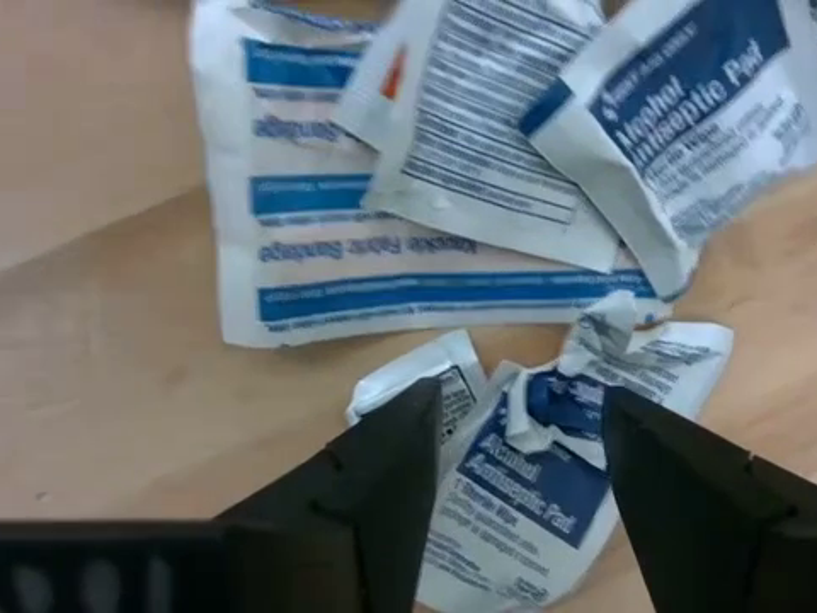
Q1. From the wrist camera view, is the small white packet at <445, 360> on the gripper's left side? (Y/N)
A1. Y

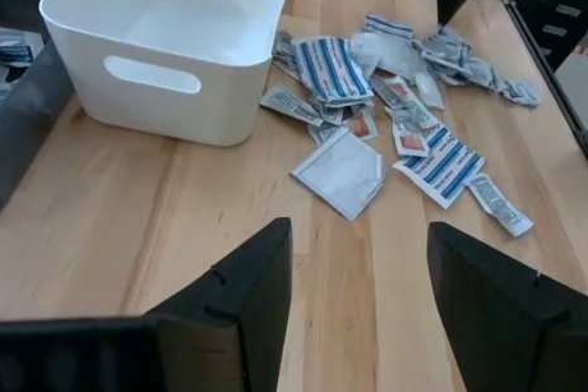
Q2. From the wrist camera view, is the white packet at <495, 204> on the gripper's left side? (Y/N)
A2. N

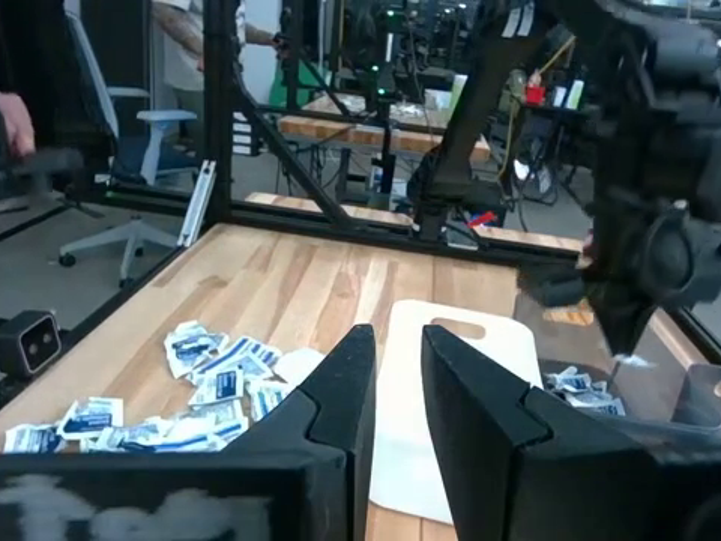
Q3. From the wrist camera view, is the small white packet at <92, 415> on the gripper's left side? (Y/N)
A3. Y

